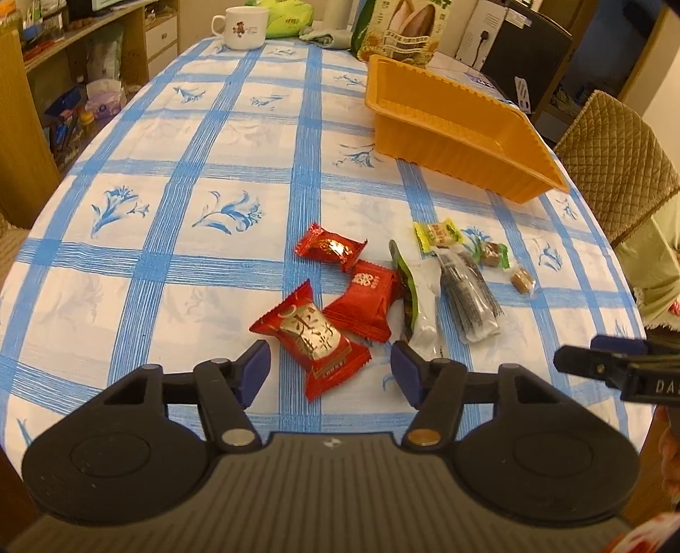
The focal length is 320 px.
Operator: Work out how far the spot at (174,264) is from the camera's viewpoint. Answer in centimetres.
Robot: 22 cm
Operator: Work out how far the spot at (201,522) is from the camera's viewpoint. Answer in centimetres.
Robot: 4 cm
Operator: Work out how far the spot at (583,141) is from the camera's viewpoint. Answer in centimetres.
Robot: 73 cm
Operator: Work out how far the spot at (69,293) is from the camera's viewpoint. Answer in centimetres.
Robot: 19 cm
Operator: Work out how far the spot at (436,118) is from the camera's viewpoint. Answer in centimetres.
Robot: 44 cm
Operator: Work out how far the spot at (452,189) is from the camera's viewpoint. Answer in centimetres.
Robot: 34 cm
